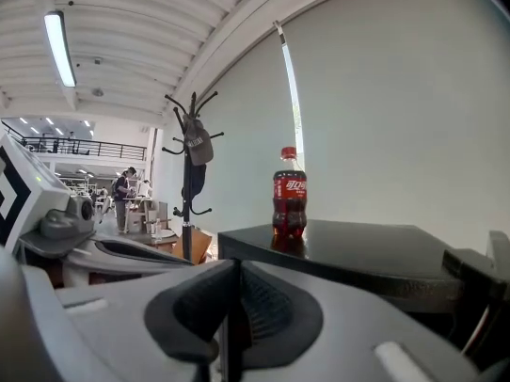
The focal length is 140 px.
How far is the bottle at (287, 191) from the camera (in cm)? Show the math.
Real span ~ 5.5 cm
Endpoints: (274, 191), (306, 191)
Span in the image = 306 - 274 = 32 px
Depth = focal length * real span / span in the image = 140 * 5.5 / 32 = 24.1 cm
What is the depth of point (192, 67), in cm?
149.8
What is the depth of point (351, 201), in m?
0.532
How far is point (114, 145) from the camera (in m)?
5.449
